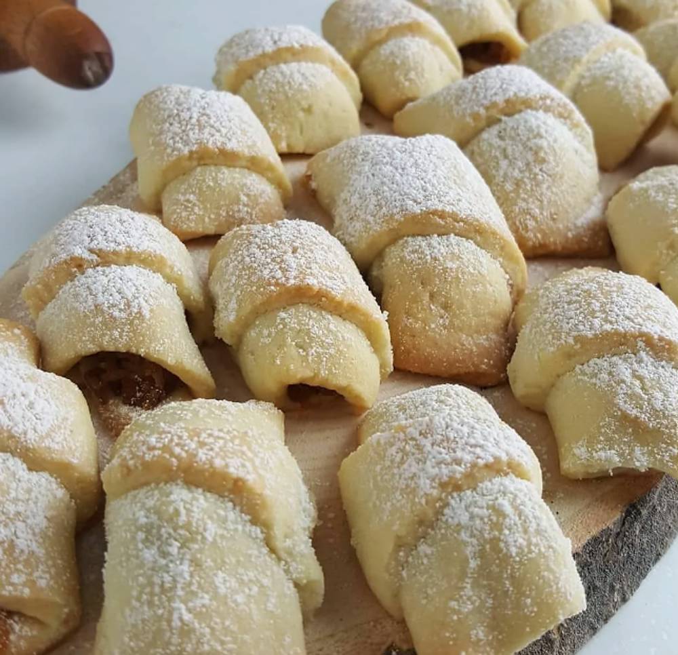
Q: Estimate the camera's range to the rolled pastry seen at (426, 249).
A: 27.5cm.
